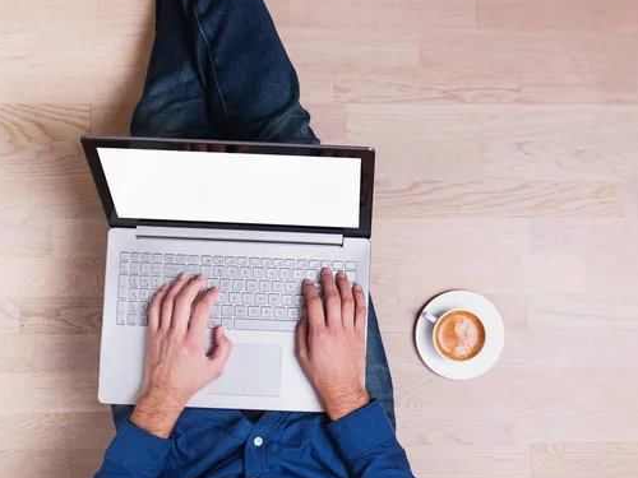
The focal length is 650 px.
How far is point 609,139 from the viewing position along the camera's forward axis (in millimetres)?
1224

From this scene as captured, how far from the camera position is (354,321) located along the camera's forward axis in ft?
3.31

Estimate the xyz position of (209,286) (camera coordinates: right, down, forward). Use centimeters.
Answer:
(-17, 7, 102)

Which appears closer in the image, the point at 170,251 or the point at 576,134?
the point at 170,251

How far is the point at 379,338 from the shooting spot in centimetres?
115

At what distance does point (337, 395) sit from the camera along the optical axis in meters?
0.99

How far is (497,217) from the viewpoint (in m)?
1.22

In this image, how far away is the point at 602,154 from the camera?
1225 millimetres

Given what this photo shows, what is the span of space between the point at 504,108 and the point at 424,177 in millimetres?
202

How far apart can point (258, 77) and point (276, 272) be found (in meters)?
0.35

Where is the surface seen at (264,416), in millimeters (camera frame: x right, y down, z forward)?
(-86, 281, 1034)

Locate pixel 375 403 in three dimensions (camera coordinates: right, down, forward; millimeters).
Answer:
(88, 254, 1002)

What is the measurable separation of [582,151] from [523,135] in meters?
0.12

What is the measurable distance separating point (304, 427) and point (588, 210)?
0.67 meters

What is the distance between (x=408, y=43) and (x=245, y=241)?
52 cm

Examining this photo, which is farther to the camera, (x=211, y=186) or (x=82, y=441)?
(x=82, y=441)

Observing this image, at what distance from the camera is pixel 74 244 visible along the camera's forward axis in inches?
48.3

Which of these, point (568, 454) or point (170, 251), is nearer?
point (170, 251)

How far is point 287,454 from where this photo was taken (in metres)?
1.02

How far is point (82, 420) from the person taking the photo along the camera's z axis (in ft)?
4.01

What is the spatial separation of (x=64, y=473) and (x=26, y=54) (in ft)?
2.59
